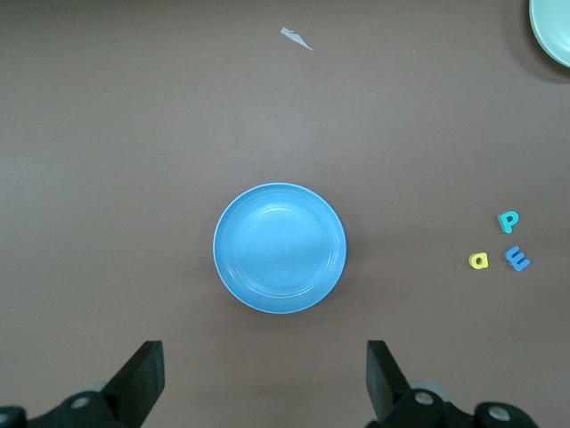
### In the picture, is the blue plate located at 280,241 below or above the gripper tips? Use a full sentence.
The blue plate located at 280,241 appears above the gripper tips in the picture.

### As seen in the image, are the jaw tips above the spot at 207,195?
No.

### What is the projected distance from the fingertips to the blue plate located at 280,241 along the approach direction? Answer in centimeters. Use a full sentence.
Depth-wise, along the approach, the blue plate located at 280,241 lies in front of the fingers by 36.7 centimetres.

